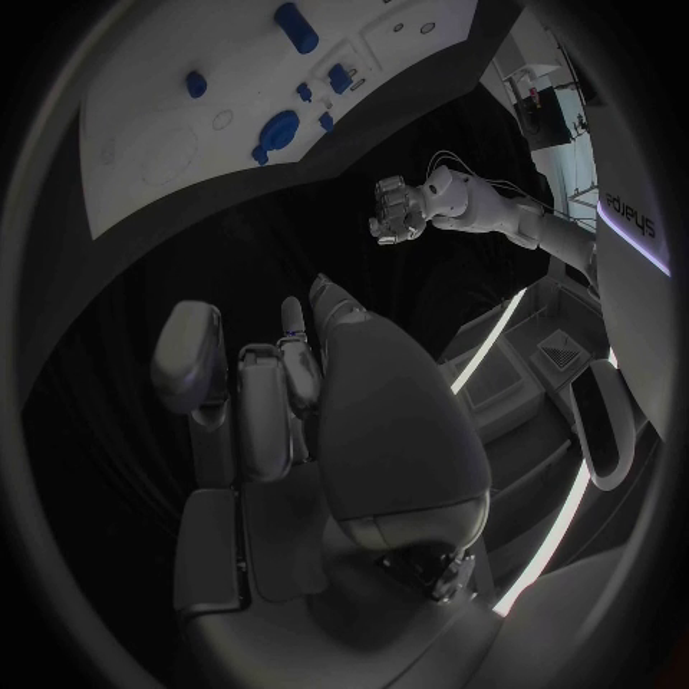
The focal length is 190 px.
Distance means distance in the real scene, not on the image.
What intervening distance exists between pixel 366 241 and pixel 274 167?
1.618 feet

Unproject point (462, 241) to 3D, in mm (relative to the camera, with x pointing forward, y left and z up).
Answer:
(861, -664, 440)

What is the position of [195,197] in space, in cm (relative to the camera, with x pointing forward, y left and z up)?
(20.1, 20.6, 16.9)

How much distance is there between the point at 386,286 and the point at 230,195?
0.68m

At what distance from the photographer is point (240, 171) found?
234mm

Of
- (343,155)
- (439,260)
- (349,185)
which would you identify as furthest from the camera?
(439,260)

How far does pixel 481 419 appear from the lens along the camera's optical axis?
1804mm

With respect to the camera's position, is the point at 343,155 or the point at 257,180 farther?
the point at 343,155

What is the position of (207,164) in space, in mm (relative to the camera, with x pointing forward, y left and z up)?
(164, 162, 176)

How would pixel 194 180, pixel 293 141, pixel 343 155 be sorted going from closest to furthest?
pixel 194 180 → pixel 293 141 → pixel 343 155

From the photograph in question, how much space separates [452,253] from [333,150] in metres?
0.77

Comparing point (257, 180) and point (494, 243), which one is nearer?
point (257, 180)

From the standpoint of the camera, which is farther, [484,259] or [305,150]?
[484,259]

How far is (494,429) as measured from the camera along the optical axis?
1725mm

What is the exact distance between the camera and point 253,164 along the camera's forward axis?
9.43 inches

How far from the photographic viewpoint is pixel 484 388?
204.0 centimetres

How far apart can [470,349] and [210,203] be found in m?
3.24

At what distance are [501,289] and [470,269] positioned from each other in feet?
1.36

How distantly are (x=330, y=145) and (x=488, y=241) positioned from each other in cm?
107.9

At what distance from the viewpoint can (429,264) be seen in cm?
85.3

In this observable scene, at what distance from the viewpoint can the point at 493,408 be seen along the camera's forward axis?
69.74 inches

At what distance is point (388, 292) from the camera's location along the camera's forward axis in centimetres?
83.5

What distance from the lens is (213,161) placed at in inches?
6.59
